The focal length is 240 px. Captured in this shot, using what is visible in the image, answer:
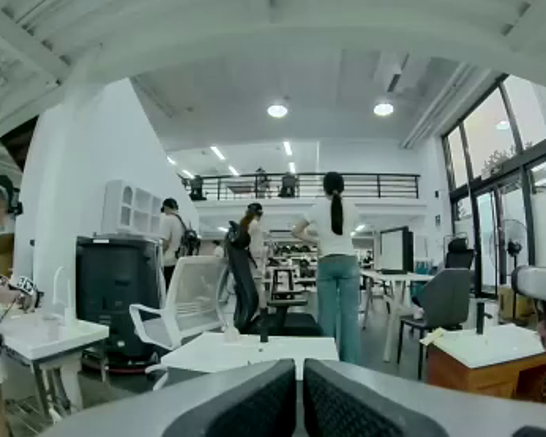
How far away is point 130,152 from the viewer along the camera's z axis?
3385 millimetres

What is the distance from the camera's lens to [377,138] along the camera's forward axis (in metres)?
6.80

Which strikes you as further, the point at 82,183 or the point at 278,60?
the point at 278,60

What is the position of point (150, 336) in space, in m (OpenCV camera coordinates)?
(-0.782, 0.724, 1.318)

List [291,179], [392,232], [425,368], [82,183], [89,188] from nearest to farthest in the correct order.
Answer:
[425,368]
[82,183]
[392,232]
[89,188]
[291,179]

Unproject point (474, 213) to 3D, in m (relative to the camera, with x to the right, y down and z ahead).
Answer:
(4.457, -0.200, 4.279)

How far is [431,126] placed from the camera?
5388 mm

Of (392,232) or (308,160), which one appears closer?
(392,232)

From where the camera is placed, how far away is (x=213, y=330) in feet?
4.88

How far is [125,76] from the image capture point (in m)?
1.77

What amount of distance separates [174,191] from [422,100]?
6513 mm

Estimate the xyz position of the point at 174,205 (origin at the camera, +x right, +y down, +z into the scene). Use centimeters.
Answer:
(-125.0, -17.1, 295.3)

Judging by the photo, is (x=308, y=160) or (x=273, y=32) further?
(x=308, y=160)

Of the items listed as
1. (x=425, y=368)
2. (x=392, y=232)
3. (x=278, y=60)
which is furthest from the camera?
(x=278, y=60)

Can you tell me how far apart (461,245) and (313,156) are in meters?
5.68

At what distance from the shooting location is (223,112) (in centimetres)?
661.1

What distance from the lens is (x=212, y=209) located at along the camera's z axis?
7.14 meters

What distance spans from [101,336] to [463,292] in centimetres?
226.9

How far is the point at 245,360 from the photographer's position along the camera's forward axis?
915 mm

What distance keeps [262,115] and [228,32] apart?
5.49 m

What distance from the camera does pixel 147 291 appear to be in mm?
1719

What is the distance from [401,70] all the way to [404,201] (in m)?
3.50

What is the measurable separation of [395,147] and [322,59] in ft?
11.32
